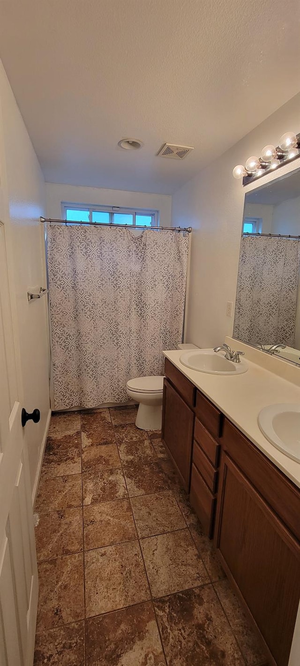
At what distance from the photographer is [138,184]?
8.95 ft

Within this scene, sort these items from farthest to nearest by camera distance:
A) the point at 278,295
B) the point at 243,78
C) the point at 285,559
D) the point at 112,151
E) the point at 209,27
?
the point at 112,151 > the point at 278,295 > the point at 243,78 > the point at 209,27 > the point at 285,559

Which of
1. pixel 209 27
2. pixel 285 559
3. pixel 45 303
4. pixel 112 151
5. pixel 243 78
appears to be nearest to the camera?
pixel 285 559

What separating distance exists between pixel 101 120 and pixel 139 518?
2.34 m

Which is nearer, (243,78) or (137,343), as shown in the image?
(243,78)

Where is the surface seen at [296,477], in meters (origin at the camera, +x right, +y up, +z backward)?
(0.41, -0.41, -0.77)

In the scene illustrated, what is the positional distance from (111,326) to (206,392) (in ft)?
4.99

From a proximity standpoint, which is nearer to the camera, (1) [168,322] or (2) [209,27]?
(2) [209,27]

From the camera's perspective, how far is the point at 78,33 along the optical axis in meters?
1.04

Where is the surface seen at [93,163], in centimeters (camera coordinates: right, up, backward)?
(-46, 140, -224)

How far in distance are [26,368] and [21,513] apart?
80cm

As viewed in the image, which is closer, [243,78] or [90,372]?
[243,78]

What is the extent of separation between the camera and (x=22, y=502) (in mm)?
907

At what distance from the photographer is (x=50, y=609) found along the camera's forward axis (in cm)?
113

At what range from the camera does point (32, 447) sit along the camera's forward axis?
1.65 meters

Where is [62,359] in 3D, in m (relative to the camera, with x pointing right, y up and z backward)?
(-0.84, -0.26, -2.59)

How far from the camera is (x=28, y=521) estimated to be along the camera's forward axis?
1001mm

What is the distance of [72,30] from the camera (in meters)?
1.03

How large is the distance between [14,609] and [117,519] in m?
0.89

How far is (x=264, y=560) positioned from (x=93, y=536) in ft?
3.05

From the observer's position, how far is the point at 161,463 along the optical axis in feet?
6.60

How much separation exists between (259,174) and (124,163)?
3.71 feet

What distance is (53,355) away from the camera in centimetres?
255
